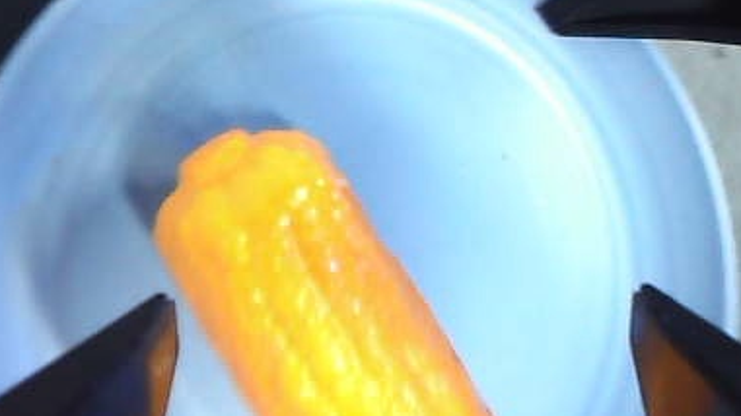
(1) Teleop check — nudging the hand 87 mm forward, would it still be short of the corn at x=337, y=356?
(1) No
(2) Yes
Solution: (1)
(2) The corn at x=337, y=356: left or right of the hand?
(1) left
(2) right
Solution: (1)
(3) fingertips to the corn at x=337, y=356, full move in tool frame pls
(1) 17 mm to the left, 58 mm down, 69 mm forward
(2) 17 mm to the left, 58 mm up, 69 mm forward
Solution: (1)
